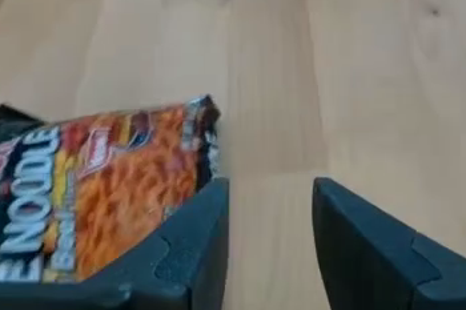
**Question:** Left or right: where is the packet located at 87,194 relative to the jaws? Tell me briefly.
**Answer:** Easy: left.

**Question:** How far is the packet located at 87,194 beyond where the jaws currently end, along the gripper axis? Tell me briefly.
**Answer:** 5.3 cm forward.

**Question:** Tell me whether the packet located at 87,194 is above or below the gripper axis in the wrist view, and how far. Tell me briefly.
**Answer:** Roughly 3.1 cm down.

